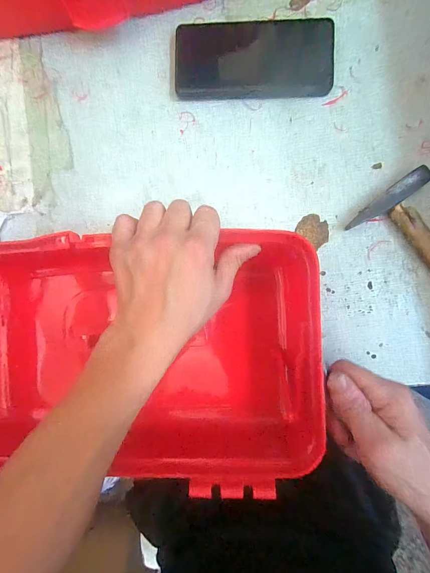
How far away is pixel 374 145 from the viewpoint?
0.971ft

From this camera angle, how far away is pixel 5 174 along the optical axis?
12.80 inches

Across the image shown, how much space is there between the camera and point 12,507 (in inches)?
6.99

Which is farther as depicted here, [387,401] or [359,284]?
[359,284]

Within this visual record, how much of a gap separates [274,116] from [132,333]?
0.272 meters

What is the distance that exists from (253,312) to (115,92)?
0.295 meters

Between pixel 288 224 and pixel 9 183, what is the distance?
0.322 meters

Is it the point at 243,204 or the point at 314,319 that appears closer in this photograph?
the point at 314,319

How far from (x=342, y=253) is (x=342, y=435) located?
0.568ft

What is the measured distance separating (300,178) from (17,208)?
323 mm

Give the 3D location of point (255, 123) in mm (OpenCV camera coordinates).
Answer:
(44, -178, 307)

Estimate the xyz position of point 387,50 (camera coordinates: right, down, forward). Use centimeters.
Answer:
(18.3, -25.0, 29.6)

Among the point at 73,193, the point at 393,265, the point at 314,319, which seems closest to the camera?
the point at 314,319

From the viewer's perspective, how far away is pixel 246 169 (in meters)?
0.307

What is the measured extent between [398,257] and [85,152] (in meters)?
0.364

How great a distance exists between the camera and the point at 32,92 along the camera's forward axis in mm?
325

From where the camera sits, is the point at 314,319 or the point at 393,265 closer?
the point at 314,319

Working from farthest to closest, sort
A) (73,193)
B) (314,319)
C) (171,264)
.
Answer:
(73,193) > (314,319) > (171,264)

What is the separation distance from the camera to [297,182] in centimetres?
30.1

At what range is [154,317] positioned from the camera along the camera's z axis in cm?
20.3

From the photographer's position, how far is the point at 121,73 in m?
0.319

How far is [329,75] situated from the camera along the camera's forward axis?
0.961 feet

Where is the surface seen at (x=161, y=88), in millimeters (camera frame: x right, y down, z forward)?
(-60, -222, 314)
